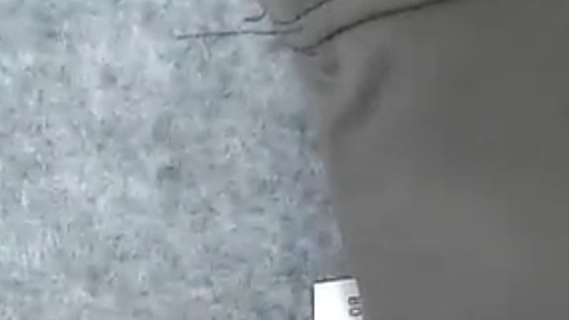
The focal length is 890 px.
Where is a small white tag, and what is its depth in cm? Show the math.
Location: (339, 313)
Opposite edges: (313, 313), (363, 313)
Size in the image = 363 - 313 = 50 px
Actual size ≈ 1.1 cm
Depth = focal length · actual size / size in the image = 890 · 1.1 / 50 = 19.6 cm
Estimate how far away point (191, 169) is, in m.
0.20
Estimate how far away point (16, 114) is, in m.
0.20
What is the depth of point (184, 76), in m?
0.20
